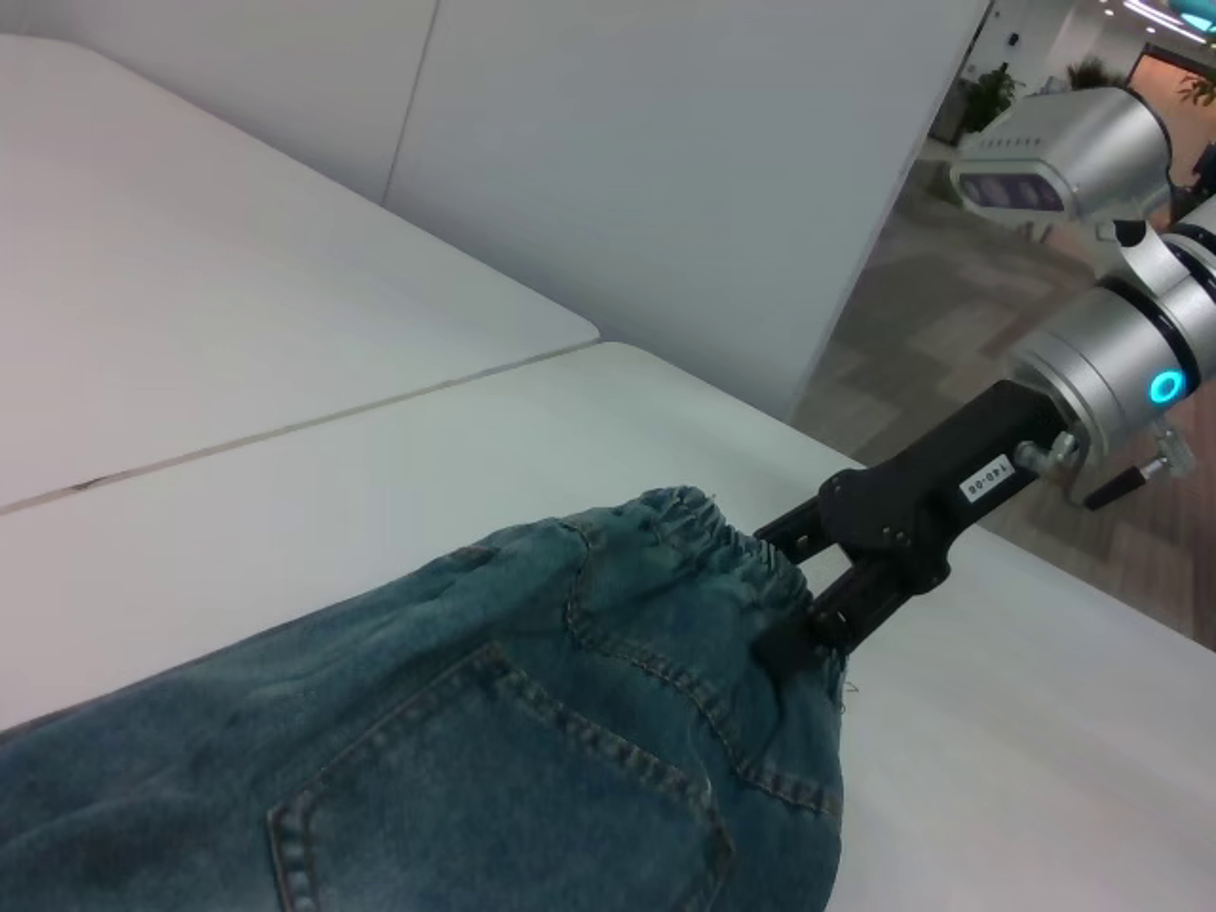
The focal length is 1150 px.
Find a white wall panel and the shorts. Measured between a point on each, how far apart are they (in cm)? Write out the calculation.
White wall panel: at (665, 171), depth ≈ 83.5 cm
Shorts: at (496, 760), depth ≈ 36.8 cm
Gap in the image plane ≈ 31.5 cm
Depth gap = 83.5 - 36.8 = 46.7 cm
Straight-line distance = √(gap in the image plane² + depth gap²) = √(31.5² + 46.7²) = 56.3 cm
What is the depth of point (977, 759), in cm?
50.1
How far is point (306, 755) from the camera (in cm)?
34.1
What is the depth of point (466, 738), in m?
0.369
